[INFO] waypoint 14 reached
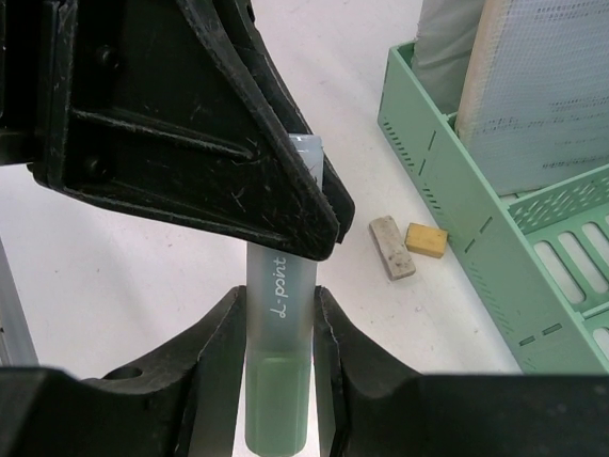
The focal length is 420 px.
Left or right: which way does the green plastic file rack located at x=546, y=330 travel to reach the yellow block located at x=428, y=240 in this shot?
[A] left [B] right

[A] left

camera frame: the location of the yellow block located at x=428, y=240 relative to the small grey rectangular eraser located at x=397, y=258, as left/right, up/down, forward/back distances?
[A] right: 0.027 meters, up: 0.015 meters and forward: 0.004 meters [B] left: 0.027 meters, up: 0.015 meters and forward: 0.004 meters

[A] right: 0.027 meters, up: 0.015 meters and forward: 0.004 meters

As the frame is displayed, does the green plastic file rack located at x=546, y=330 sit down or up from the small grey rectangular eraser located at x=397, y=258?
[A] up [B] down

[B] down

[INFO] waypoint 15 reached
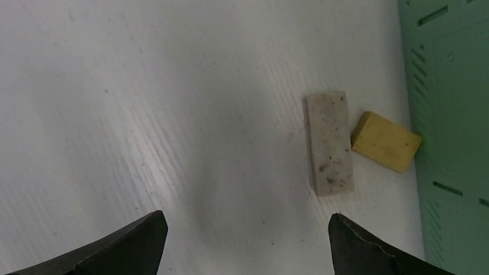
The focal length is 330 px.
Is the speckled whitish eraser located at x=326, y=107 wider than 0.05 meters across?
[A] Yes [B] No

[B] No

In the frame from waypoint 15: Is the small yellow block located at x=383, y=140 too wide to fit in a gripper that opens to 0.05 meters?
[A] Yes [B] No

[B] No

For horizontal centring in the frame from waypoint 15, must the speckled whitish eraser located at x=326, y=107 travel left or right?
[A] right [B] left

[B] left

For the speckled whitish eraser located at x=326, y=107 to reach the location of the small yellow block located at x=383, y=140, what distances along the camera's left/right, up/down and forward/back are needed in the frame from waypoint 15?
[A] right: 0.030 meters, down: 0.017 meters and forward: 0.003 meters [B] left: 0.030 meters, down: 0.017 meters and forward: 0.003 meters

[A] right: 0.030 meters, down: 0.017 meters and forward: 0.003 meters

